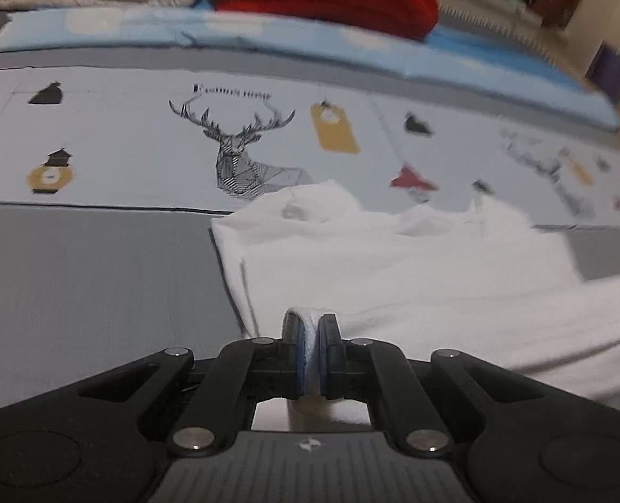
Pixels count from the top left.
Question: Could you estimate how far the deer drawing at pixel (238, 148) is from the camera? Use cm.
Answer: Its depth is about 51.1 centimetres.

Question: If you measured from the camera, would pixel (145, 413) or the small white garment at pixel (431, 277) be closer?
Answer: Pixel (145, 413) is closest.

Question: Which is further off, pixel (319, 257) or pixel (487, 18)?
Answer: Pixel (487, 18), by depth.

Question: Say how far the small white garment at pixel (431, 277) is from pixel (319, 257). Use cm.
Answer: That's roughly 13.4 centimetres.

Question: Depth estimate for pixel (422, 38), please. Use cm.
Answer: The depth is 93.6 centimetres.

Question: need distance the deer drawing at pixel (238, 148) to pixel (487, 18)
Use cm.
Answer: Looks like 144.9 centimetres.

Question: Who's farther from the camera here, pixel (192, 81) or pixel (379, 230)?
Answer: Looks like pixel (192, 81).

